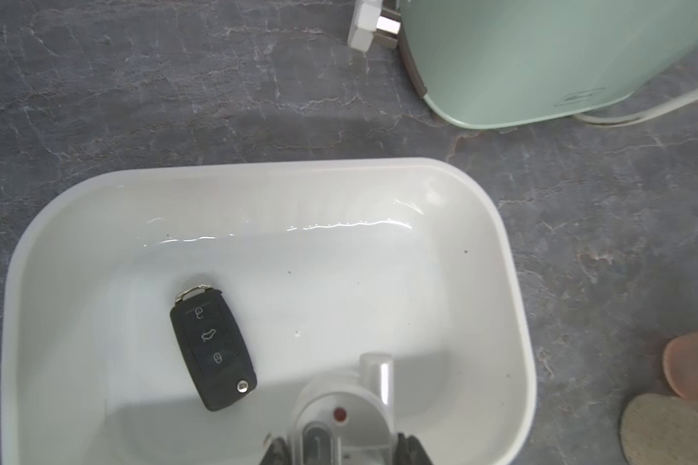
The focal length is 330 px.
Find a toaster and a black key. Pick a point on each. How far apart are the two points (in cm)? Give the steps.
Toaster: pixel (565, 40), depth ≈ 19.3 cm
Black key: pixel (212, 346), depth ≈ 19.5 cm
Difference across the image ≈ 26.5 cm
Depth difference = 19.5 - 19.3 = 0.2 cm
Straight-line distance = sqrt(difference across the image^2 + depth difference^2) = sqrt(26.5^2 + 0.2^2) = 26.5 cm
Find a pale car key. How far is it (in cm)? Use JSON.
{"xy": [341, 427], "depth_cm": 8.5}
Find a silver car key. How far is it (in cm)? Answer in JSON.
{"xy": [322, 449], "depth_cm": 8.6}
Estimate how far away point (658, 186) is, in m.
0.32
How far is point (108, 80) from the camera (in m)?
0.23
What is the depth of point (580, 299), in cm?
27.5
